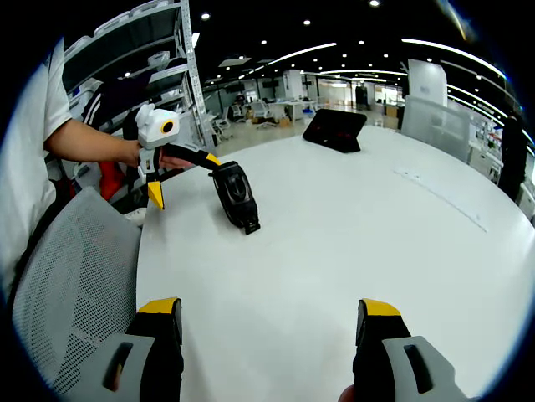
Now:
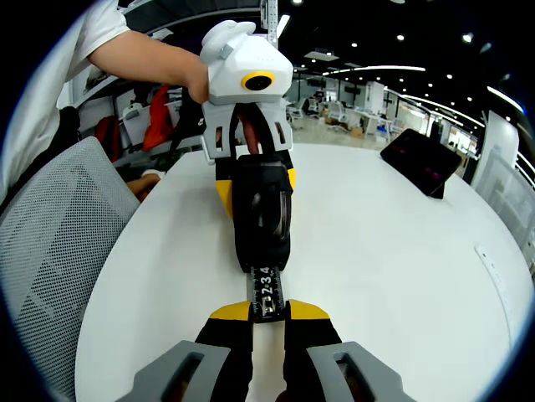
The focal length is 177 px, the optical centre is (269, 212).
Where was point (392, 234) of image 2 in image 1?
[319, 183]
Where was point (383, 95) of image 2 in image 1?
[301, 79]
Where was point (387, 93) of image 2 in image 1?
[304, 76]
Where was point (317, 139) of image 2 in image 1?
[249, 142]
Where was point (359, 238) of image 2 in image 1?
[297, 192]
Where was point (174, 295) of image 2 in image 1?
[203, 259]
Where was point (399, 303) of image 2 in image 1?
[334, 213]
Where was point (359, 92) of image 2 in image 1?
[278, 84]
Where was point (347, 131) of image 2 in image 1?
[275, 124]
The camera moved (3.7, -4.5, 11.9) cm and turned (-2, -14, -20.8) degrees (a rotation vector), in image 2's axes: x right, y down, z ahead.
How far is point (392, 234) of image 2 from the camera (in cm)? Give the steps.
In image 1: (319, 183)
Lens distortion: too large to triangulate
Depth by eye ≈ 19.3 cm
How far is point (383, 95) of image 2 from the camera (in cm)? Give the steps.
In image 1: (301, 79)
Lens distortion: too large to triangulate
Depth by eye ≈ 364.1 cm
